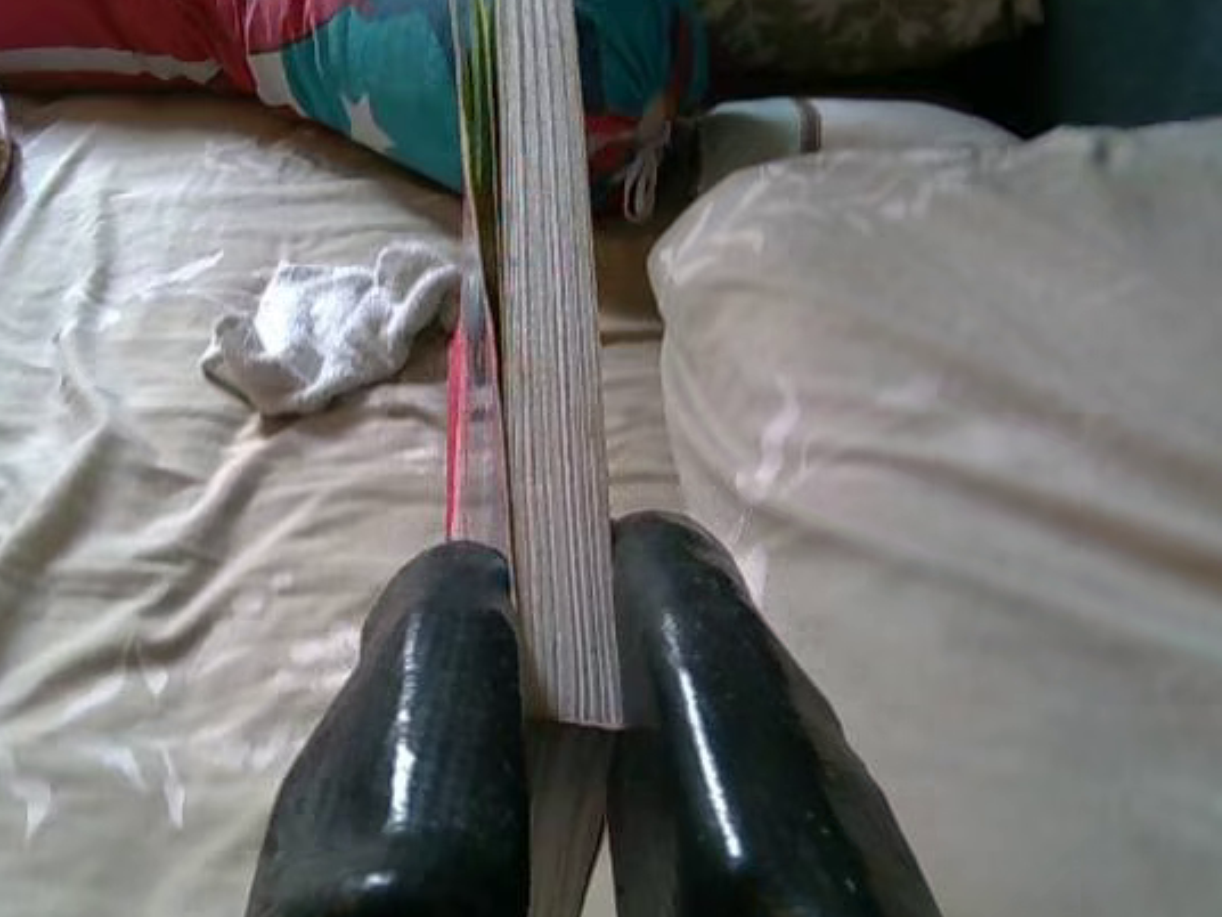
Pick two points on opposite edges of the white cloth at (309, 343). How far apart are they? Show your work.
Real size ≈ 16.1 cm
Edge pixels: (245, 400), (423, 243)
Size in the image = √((423 - 245)² + (400 - 243)²) = 237 px
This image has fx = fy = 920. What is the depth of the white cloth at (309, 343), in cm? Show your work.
Distance from the camera = focal length × real size / size in the image = 920 × 16.1 / 237 = 62.5 cm
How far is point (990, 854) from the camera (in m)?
0.240
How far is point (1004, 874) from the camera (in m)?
0.236
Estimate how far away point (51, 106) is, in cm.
89.9
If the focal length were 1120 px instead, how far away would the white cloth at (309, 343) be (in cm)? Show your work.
Distance from the camera = focal length × real size / size in the image = 1120 × 16.1 / 237 = 76.1 cm
